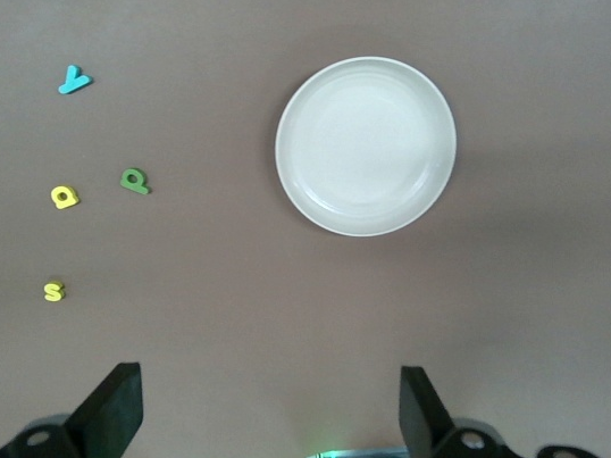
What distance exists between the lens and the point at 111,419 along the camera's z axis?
0.421ft

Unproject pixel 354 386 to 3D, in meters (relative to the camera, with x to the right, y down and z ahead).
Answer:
(0.068, 0.218, 0.615)

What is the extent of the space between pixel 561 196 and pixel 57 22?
602 mm

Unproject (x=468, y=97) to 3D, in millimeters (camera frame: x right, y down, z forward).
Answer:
(183, -148, 487)

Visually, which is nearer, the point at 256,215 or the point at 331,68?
the point at 331,68

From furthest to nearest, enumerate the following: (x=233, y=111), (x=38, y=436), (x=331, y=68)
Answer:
(x=233, y=111), (x=331, y=68), (x=38, y=436)

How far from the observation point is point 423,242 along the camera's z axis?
544 millimetres

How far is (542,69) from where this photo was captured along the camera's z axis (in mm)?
478

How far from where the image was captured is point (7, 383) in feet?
1.965

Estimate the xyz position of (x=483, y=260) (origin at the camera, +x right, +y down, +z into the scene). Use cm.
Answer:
(22.4, 4.0, 55.5)

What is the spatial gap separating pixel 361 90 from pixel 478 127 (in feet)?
0.469

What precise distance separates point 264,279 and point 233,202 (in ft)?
0.346

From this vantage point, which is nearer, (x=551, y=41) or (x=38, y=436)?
(x=38, y=436)

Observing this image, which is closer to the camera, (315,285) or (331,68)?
(331,68)

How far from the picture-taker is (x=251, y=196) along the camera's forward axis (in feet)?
1.702

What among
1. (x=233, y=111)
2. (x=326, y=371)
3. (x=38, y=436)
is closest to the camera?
(x=38, y=436)

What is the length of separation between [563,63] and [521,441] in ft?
1.742

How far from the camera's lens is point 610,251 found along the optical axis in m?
0.555

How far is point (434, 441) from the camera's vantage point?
0.115 m

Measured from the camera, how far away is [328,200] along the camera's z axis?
0.515 m

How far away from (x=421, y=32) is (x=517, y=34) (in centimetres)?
10.4

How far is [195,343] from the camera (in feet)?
1.921

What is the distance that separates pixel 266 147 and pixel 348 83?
4.52 inches
